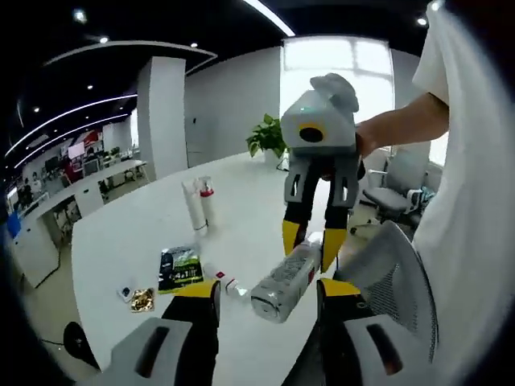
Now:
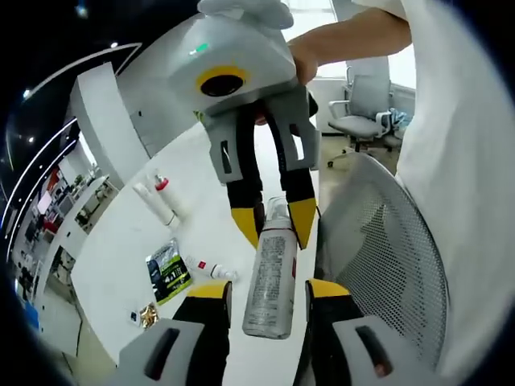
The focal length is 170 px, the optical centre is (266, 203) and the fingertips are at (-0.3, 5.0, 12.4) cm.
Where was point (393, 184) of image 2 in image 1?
[408, 248]
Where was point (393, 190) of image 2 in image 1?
[408, 253]
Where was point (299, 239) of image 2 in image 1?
[323, 262]
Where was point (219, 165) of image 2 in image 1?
[289, 188]
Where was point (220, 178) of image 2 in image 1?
[285, 196]
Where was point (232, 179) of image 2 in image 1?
[293, 200]
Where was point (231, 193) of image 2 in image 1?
[289, 209]
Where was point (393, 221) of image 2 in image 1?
[401, 279]
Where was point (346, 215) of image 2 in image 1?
[359, 271]
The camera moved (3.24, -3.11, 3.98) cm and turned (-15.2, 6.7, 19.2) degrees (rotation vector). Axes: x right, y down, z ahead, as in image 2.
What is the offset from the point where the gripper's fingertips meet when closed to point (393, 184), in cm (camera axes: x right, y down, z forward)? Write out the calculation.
Match in image 1: (408, 248)
Lens distortion: too large to triangulate
Depth ≈ 17.5 cm
Right of the camera ≈ 16.5 cm
Down from the camera ≈ -2.5 cm
Offset = (right, down, depth) - fingertips = (16.5, -2.5, 17.5) - (-0.3, 5.0, 12.4) = (16.8, -7.5, 5.1) cm
Between the fingers? no
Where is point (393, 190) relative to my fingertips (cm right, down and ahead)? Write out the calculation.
Match in image 1: (408, 253)
Lens distortion: too large to triangulate
Depth ≈ 17.4 cm
Right of the camera ≈ 16.5 cm
Down from the camera ≈ -1.6 cm
Offset = (right, down, depth) - fingertips = (16.5, -1.6, 17.4) - (-0.3, 5.0, 12.4) = (16.8, -6.6, 5.0) cm
Between the fingers? no
